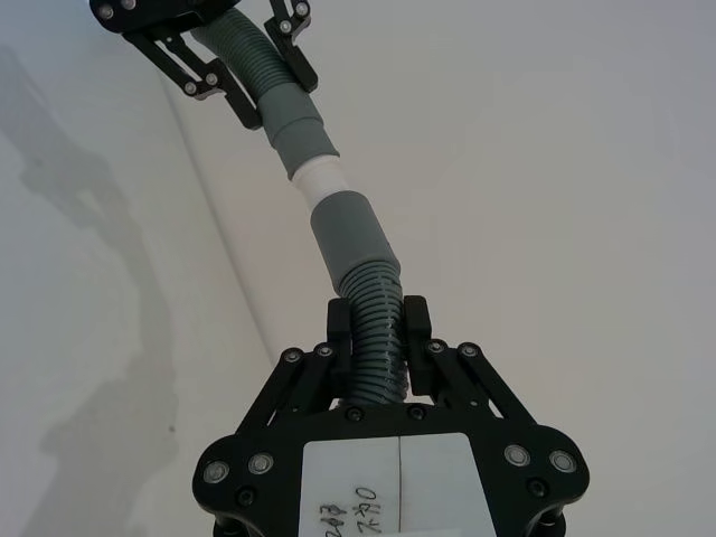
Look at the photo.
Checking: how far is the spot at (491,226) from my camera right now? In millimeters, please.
411 millimeters
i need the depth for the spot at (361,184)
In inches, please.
18.7 inches
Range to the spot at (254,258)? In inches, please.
18.5 inches
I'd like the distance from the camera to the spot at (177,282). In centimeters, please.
37.3 centimeters
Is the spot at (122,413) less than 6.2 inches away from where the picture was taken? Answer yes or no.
no
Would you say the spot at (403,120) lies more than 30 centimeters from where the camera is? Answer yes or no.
yes
